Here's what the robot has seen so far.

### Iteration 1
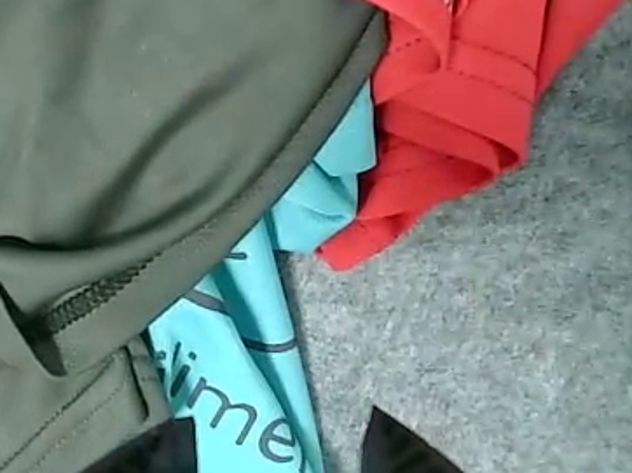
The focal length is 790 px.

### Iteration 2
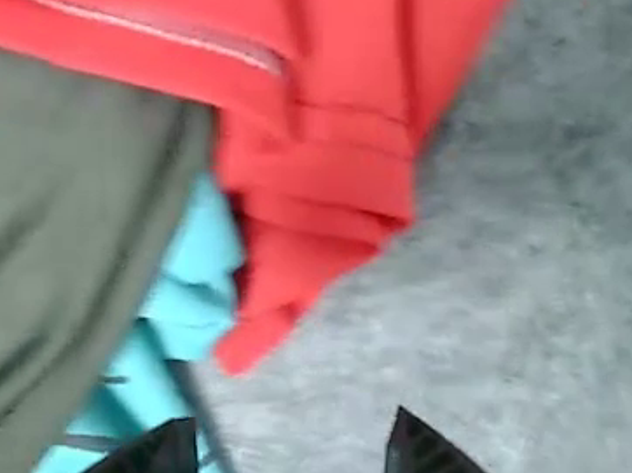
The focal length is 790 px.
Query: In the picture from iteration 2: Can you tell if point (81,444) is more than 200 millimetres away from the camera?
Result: No
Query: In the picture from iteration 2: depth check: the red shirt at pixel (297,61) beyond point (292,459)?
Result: No
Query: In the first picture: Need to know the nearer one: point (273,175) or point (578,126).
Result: point (273,175)
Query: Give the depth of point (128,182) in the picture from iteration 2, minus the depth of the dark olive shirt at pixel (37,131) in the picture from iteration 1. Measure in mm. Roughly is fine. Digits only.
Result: -22
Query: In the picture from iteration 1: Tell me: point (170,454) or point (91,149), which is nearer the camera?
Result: point (170,454)
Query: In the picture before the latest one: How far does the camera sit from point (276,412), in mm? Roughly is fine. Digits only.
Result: 210
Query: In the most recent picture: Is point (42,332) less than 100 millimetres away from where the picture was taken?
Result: No
